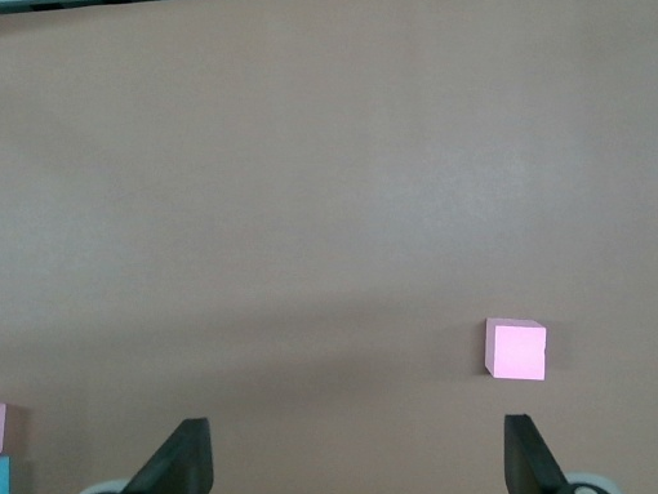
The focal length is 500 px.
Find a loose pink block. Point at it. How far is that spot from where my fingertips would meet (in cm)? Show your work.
Where the fingertips would meet: at (360, 422), depth ≈ 16.4 cm
Loose pink block: at (515, 350), depth ≈ 58.2 cm
Ahead = object depth - fingertip depth = 58.2 - 16.4 = 41.8 cm
Right of the fingertips ≈ 15.4 cm
Down from the fingertips ≈ 6.8 cm
Distance = √(ahead² + right² + down²) = √(41.8² + 15.4² + 6.8²) = 45.1 cm
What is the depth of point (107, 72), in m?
0.64
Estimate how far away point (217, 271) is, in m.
0.64
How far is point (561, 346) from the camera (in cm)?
64.1
